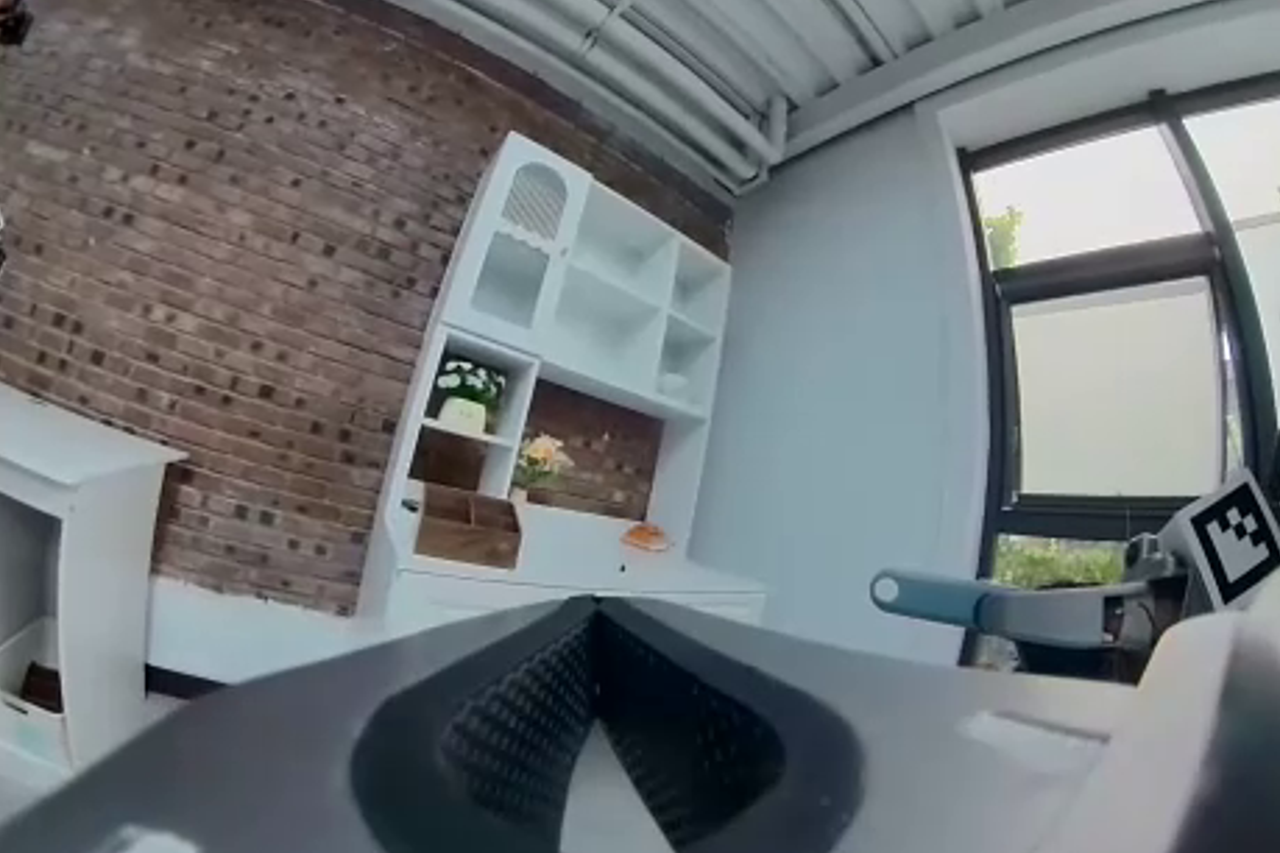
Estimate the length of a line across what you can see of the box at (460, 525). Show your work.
Physical span ≈ 18.6 cm
Edge pixels: (421, 518), (520, 538)
Apparent span = √((520 − 421)² + (538 − 518)²) = 101 px
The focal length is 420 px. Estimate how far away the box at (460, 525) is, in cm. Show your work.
Depth = focal length × physical span ÷ apparent span = 420 × 18.6 ÷ 101 = 77.3 cm
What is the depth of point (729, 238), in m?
2.20
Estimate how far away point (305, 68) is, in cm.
107.4
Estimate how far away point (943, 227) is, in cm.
126.4
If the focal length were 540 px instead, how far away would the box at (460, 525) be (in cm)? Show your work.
Depth = focal length × physical span ÷ apparent span = 540 × 18.6 ÷ 101 = 99.4 cm
